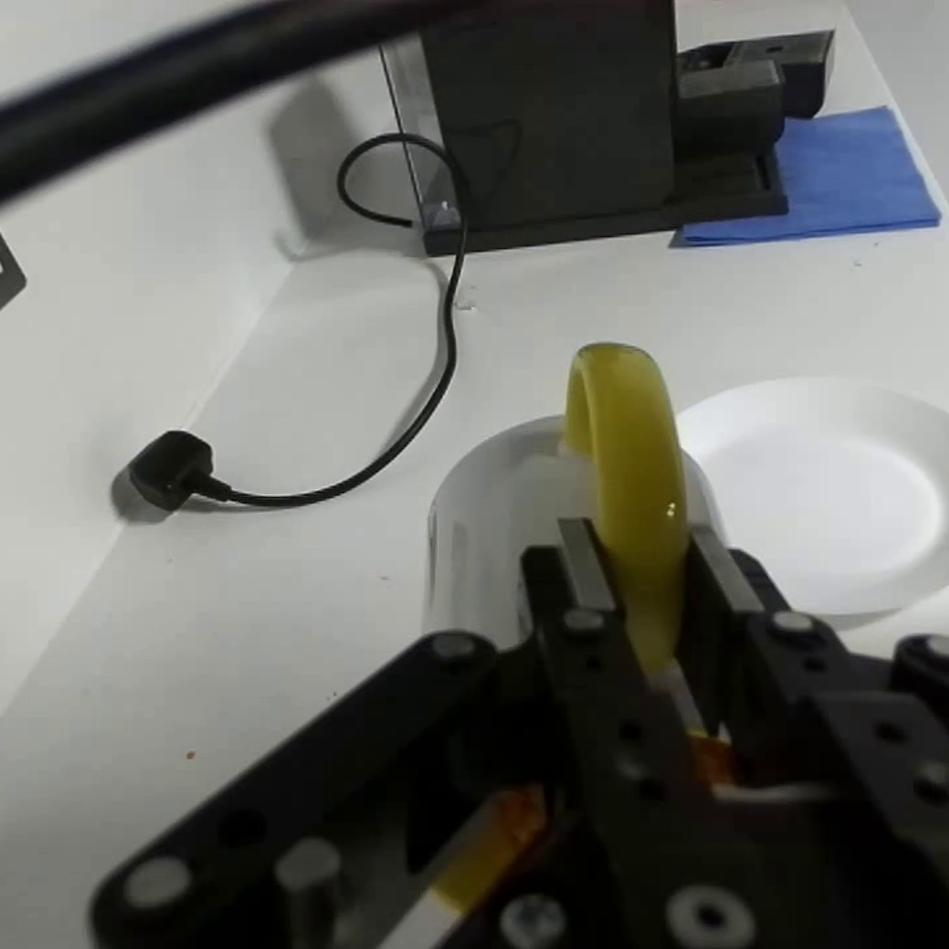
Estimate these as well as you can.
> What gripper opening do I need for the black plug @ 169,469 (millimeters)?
~51 mm
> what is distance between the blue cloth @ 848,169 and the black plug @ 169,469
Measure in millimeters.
~621 mm
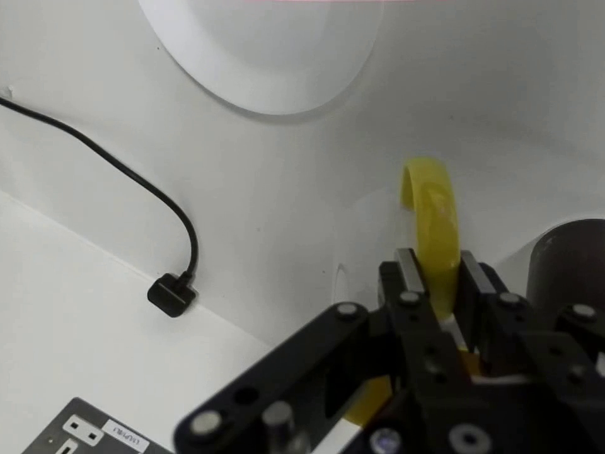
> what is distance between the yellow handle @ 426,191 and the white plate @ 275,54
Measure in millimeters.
~210 mm
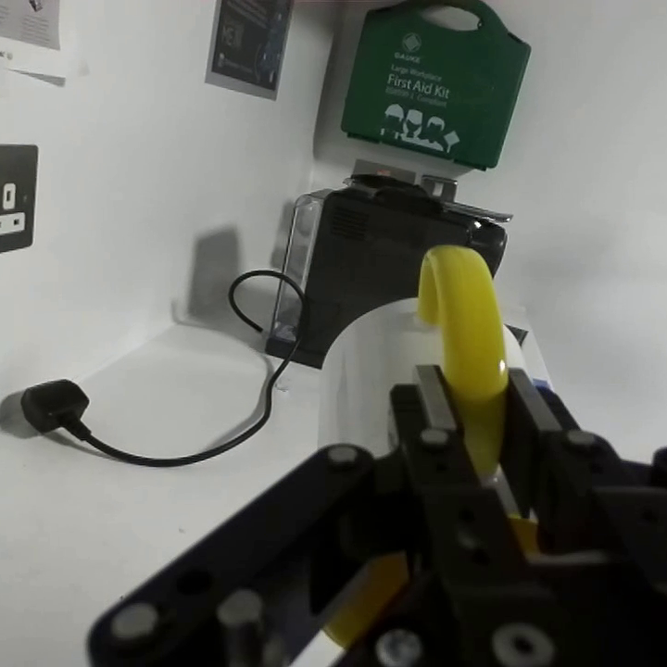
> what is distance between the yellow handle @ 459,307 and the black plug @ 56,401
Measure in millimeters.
~490 mm
